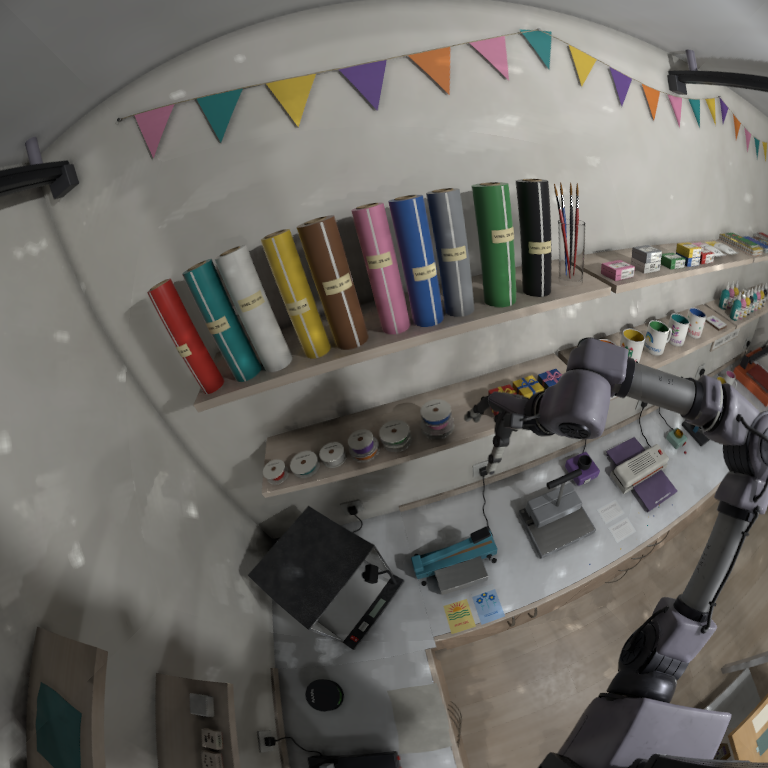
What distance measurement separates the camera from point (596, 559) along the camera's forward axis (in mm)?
950

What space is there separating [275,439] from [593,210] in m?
1.182

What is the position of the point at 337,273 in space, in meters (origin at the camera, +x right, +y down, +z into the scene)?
(-0.080, -0.190, 0.539)

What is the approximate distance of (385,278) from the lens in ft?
1.862

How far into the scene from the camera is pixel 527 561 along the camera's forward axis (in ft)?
3.421

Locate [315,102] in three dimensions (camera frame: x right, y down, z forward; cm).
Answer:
(-14.1, -58.0, 49.0)

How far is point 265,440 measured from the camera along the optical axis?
99.4 centimetres

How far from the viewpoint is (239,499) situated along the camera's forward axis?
3.780 ft

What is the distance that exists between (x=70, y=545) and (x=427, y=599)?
1.125 m

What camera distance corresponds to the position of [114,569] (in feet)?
1.558

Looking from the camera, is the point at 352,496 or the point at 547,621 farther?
the point at 547,621

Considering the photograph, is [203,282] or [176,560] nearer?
[203,282]

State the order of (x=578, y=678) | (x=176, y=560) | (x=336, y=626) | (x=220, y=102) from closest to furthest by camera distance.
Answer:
(x=220, y=102), (x=176, y=560), (x=336, y=626), (x=578, y=678)

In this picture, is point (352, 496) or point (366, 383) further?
point (352, 496)

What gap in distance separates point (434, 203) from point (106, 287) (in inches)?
31.88

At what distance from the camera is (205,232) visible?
1.991 feet

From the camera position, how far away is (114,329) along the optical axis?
67.3cm

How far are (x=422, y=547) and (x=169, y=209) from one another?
1.390 meters

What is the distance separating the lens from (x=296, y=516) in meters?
1.273

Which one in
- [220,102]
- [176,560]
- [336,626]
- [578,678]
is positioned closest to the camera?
[220,102]

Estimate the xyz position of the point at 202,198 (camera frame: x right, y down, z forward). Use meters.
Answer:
(-0.396, -0.405, 0.560)

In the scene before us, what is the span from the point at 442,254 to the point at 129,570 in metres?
0.982

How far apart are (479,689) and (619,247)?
216.3cm
